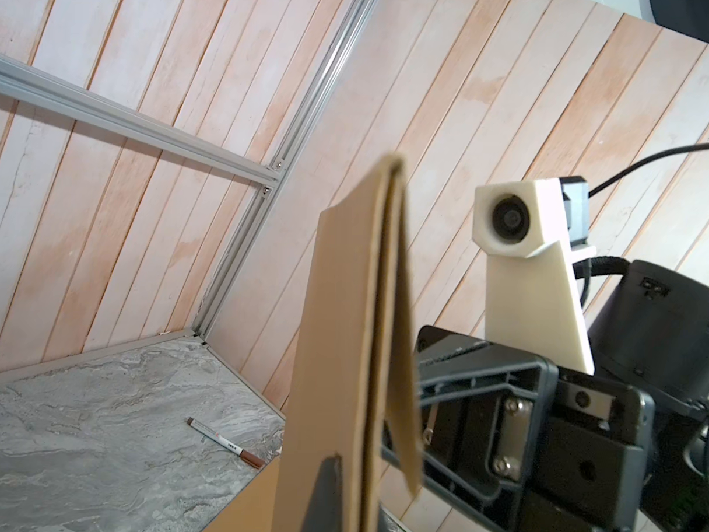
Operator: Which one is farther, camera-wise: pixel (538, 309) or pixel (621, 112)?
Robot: My answer is pixel (621, 112).
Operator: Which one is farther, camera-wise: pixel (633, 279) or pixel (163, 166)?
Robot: My answer is pixel (163, 166).
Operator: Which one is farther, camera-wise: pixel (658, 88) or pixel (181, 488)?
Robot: My answer is pixel (658, 88).
